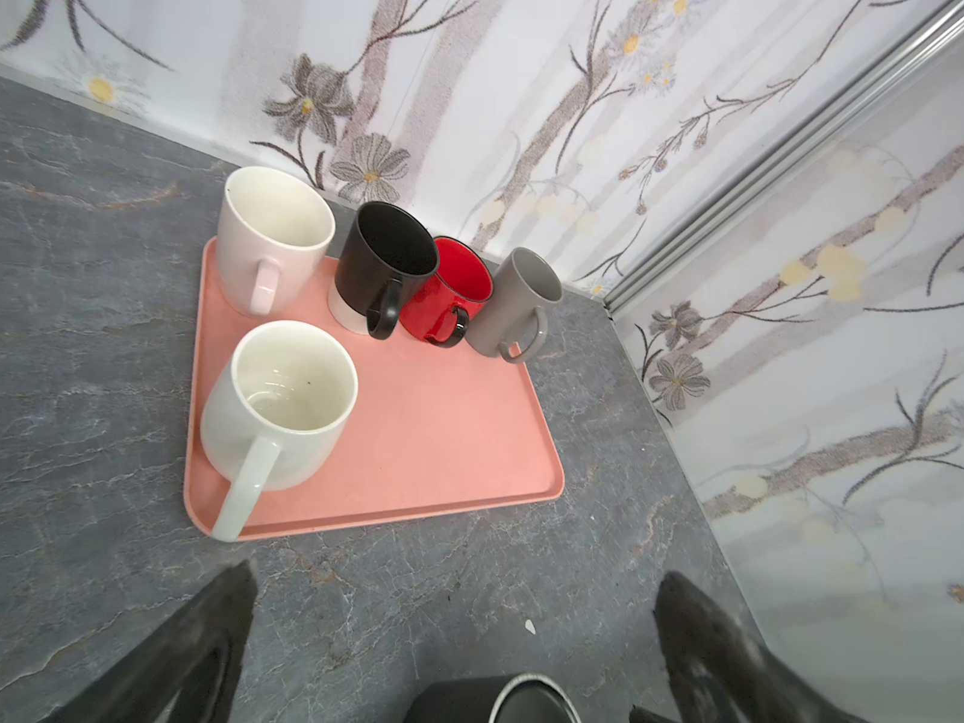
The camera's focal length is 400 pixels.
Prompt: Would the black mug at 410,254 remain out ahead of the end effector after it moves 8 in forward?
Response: Yep

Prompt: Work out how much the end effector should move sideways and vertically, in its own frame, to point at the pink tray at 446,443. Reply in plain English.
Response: To center the pink tray at 446,443 on the tool axis, the gripper moves 0.1 in to the left and 6.8 in down.

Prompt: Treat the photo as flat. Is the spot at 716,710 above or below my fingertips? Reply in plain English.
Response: In the photo, the spot at 716,710 is below the fingertips.

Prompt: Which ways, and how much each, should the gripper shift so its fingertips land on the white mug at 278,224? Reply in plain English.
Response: It's 5.8 in to the left, 1.1 in up and 11.8 in forward.

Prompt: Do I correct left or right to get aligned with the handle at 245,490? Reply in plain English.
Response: Left, as far as I can tell.

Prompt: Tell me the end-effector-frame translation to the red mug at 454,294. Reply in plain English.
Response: In the end effector's own frame, reaching the red mug at 454,294 takes a move of 0.2 in to the right, 1.7 in down and 13.2 in forward.

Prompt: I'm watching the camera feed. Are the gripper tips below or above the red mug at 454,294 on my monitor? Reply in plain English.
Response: In the photo, the gripper tips are below the red mug at 454,294.

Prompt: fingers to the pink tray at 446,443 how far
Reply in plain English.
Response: Looks like 12.8 in.

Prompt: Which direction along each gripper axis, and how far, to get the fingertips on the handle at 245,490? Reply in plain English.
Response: In the end effector's own frame, reaching the handle at 245,490 takes a move of 4.6 in to the left, 3.1 in down and 4.4 in forward.

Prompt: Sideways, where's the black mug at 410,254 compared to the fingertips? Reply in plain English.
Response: Should be 1.6 in to the left.

